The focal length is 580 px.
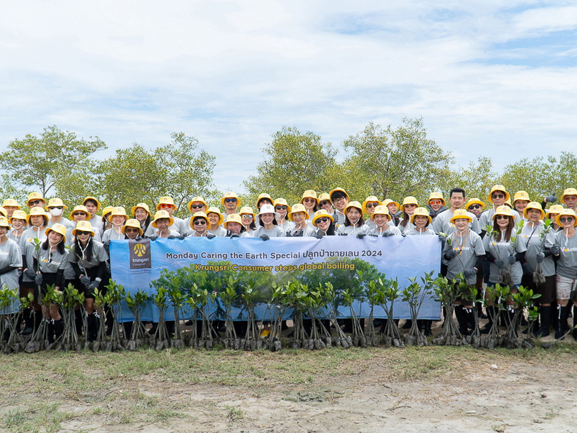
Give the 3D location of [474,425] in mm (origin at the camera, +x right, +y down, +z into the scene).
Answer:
(1606, 1811, 5030)

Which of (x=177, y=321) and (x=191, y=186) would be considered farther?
(x=191, y=186)

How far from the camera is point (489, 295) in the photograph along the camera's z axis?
7.71 m

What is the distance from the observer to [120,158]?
68.6 feet

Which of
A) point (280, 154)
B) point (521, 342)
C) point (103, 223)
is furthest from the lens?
point (280, 154)

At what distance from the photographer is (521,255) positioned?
25.6 ft

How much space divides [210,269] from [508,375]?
12.9 ft

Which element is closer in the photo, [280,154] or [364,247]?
[364,247]

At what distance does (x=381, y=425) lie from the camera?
5070 mm

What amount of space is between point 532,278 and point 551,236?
2.11ft

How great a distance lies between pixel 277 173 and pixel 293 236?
18.2 meters

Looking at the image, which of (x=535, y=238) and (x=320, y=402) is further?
(x=535, y=238)

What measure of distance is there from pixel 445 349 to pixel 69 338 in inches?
195

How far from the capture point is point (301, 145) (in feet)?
87.9

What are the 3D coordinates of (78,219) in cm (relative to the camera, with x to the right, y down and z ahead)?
(-329, 5, 905)

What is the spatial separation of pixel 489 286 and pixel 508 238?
27.4 inches

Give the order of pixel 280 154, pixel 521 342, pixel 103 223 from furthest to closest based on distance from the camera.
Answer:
pixel 280 154 → pixel 103 223 → pixel 521 342

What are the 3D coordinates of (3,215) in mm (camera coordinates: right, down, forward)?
(-4501, -11, 9117)

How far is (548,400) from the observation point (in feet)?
18.7

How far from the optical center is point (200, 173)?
21.5 meters

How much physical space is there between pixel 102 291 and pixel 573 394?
5.86 m

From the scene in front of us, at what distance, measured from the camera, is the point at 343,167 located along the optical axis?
2609cm

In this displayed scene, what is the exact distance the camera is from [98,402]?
5749 millimetres
